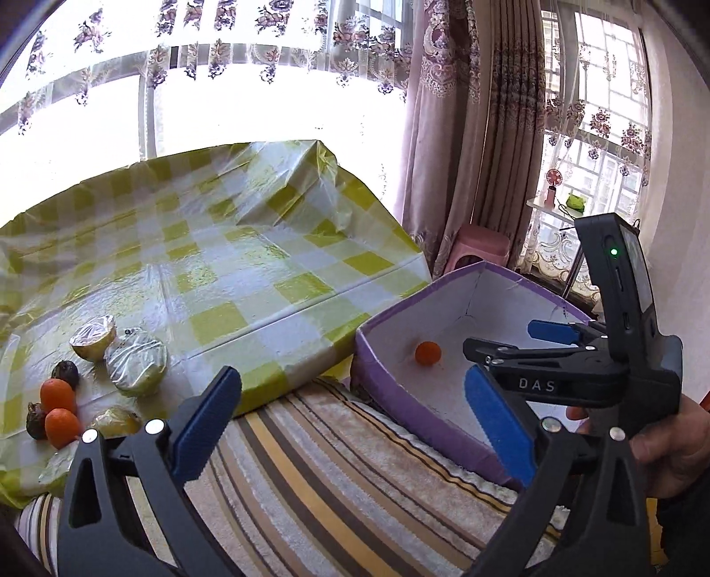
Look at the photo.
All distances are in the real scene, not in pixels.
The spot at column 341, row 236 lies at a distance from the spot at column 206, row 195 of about 35.0 centimetres.
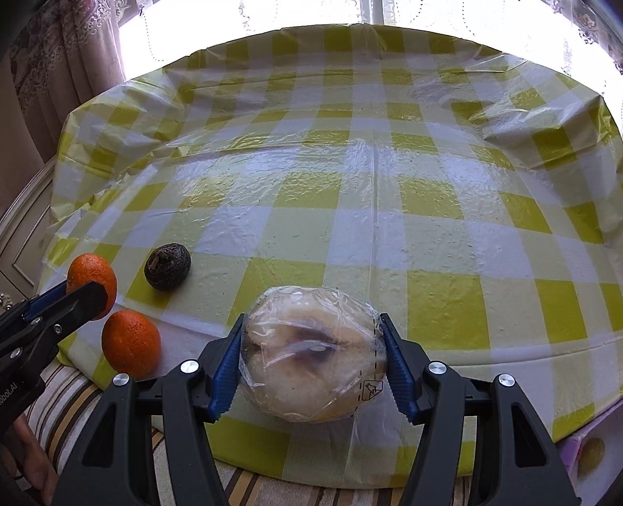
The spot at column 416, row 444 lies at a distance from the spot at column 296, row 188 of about 22.1 centimetres.
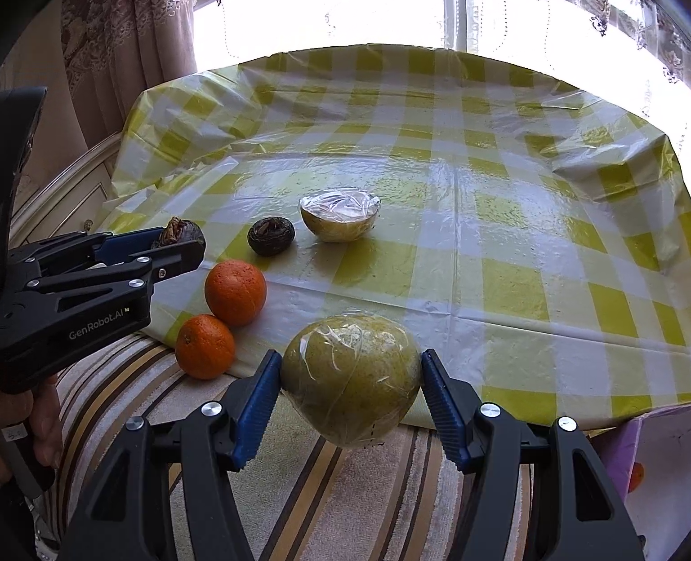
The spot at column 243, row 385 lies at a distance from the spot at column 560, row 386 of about 18.5 centimetres.
